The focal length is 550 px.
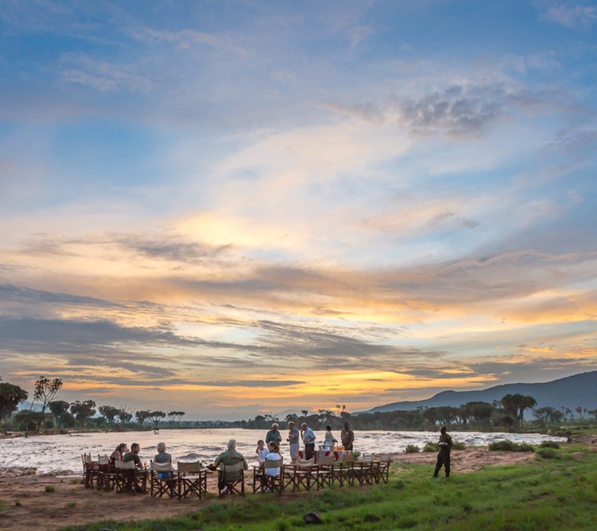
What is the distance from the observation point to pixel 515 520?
40.0 feet

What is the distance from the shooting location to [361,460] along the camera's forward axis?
19594 millimetres

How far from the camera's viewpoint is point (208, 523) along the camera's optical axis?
1334cm

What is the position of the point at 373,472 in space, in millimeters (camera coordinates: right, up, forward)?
(2634, -7317, 19516)

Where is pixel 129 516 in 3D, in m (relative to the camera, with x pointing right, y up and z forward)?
(-4.36, -6.46, 14.23)

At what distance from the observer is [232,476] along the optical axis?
16781 mm

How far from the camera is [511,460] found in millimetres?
27844

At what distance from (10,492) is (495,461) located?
21964mm

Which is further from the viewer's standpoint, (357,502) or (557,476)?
(557,476)

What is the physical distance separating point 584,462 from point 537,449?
985 cm

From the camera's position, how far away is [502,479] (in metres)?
19.4

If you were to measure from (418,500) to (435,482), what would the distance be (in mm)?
3895

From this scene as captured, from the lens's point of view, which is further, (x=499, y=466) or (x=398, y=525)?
(x=499, y=466)

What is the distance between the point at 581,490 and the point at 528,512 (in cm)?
374

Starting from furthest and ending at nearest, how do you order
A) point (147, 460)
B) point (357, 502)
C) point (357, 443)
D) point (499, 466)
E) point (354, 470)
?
point (357, 443) → point (147, 460) → point (499, 466) → point (354, 470) → point (357, 502)

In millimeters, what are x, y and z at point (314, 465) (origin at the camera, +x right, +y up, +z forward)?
(537, -6613, 18281)

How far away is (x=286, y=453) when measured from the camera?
4325 centimetres

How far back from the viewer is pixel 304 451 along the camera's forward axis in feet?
72.7

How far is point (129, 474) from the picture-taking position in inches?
720

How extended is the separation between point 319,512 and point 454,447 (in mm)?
26900

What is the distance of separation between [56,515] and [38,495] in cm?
451

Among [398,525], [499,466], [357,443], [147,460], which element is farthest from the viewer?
[357,443]

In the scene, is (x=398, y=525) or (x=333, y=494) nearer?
(x=398, y=525)
